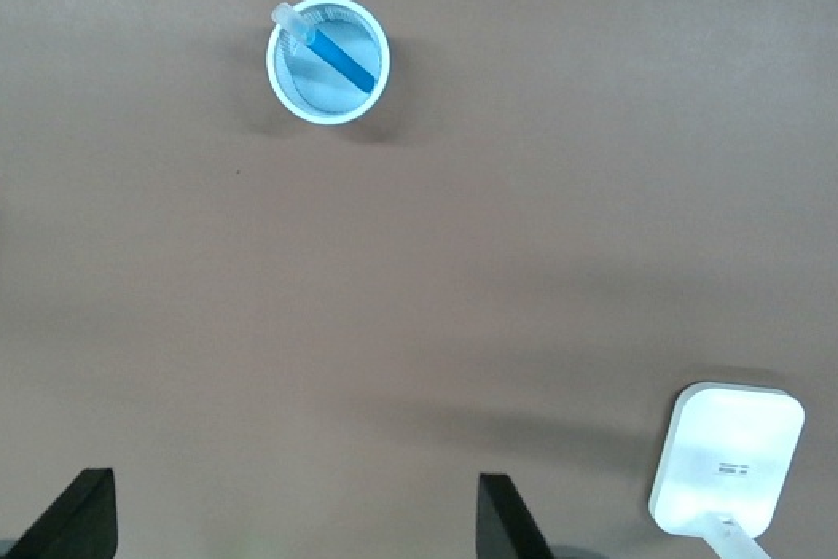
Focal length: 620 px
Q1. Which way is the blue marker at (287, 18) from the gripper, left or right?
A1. Left.

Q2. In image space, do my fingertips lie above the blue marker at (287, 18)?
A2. No.

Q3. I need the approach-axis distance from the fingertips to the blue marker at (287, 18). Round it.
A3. 30 cm.

